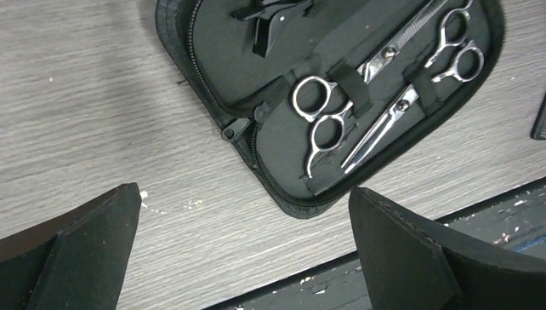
**Question:** The surface at (91, 109) and the surface at (437, 9): which is further from the camera?
**Answer:** The surface at (437, 9) is more distant.

**Question:** Camera distance of the surface at (142, 241)? In inches, please.
**Answer:** About 9.2 inches.

**Question:** Nearer to camera: the surface at (184, 26), or the surface at (406, 246)?
**Answer:** The surface at (406, 246) is closest.

**Question:** Give me the depth of the surface at (297, 210). In inches, please.
**Answer:** About 10.4 inches.

**Question:** From this vantage point, how far off is the surface at (343, 266)? In inches, please.
**Answer:** I'd estimate 12.0 inches.

**Question:** What distance separates the surface at (406, 246) from the surface at (437, 9)? In inches, please.
**Answer:** 8.6 inches or so.

